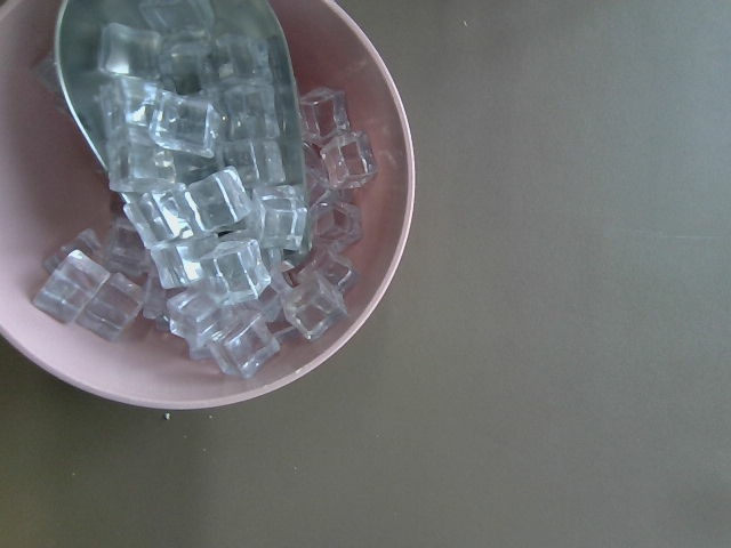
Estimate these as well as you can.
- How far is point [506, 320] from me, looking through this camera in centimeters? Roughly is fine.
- 34 cm.
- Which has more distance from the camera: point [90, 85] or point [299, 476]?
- Point [299, 476].
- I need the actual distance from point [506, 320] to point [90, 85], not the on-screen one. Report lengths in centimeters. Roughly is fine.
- 26 cm.
